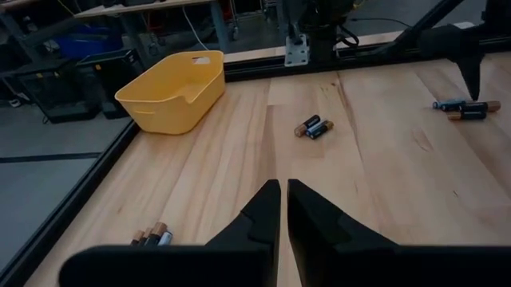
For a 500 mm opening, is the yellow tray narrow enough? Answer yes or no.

Yes

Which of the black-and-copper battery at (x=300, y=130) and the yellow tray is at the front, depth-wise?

The black-and-copper battery

